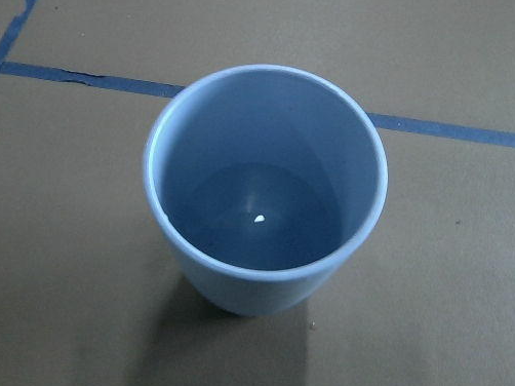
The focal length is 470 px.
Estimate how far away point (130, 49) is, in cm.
31.5
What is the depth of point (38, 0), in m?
0.34
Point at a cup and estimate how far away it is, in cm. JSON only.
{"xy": [265, 162], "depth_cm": 21.9}
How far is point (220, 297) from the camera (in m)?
0.17
